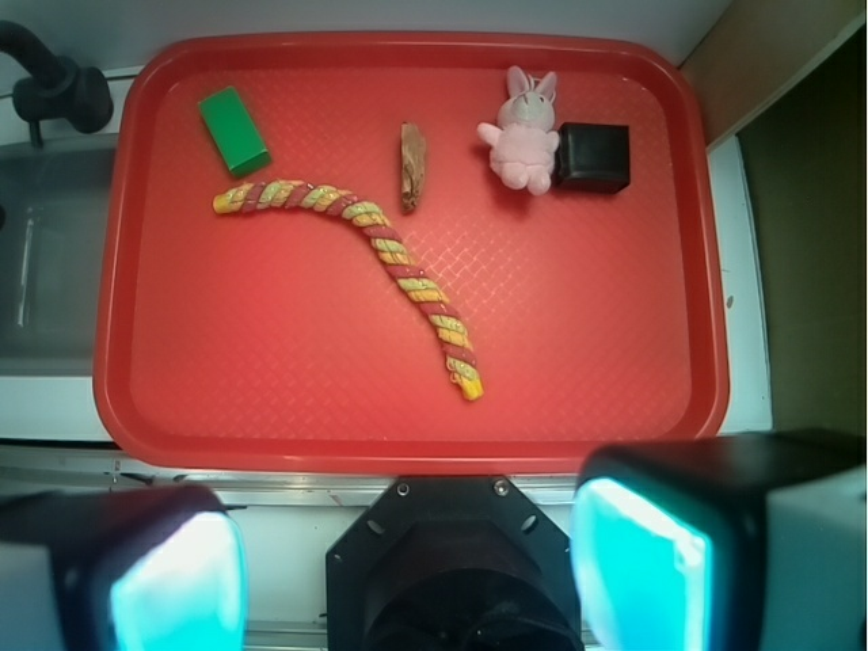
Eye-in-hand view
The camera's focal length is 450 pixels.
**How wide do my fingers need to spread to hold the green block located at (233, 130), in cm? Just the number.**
2.9

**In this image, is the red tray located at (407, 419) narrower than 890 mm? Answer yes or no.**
Yes.

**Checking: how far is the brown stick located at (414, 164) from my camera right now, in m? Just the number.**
0.285

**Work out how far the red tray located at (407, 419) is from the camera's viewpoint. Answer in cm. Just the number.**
28.6

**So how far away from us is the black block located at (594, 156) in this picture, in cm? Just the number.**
28.5

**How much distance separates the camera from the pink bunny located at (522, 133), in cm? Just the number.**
28.1

